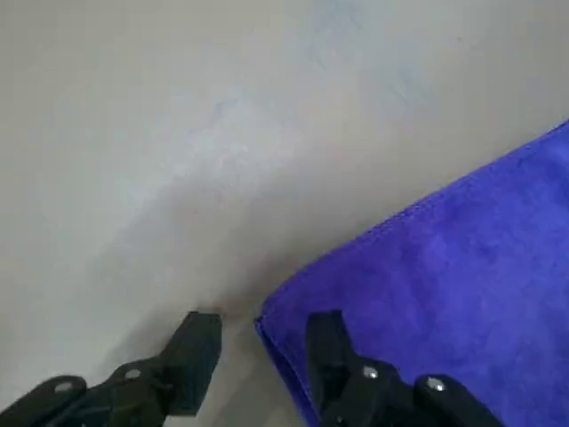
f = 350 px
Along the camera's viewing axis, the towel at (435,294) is 19 centimetres out.
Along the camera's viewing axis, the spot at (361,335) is 18 centimetres out.
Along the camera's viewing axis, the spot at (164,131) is 17 centimetres out.
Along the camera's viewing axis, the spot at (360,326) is 18 centimetres out.
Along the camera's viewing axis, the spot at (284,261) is 18 centimetres out.
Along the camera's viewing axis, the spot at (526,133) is 20 centimetres out.
